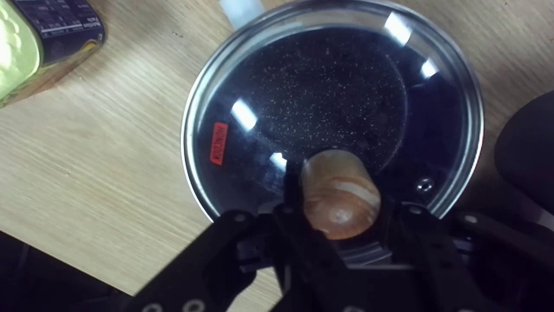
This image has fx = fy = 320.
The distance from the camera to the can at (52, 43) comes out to 0.180 metres.
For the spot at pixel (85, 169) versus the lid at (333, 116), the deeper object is the spot at pixel (85, 169).
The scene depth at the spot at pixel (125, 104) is 0.268 metres.
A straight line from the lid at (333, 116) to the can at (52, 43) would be 0.165 metres long.
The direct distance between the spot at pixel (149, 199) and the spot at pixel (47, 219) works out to 0.112 metres.
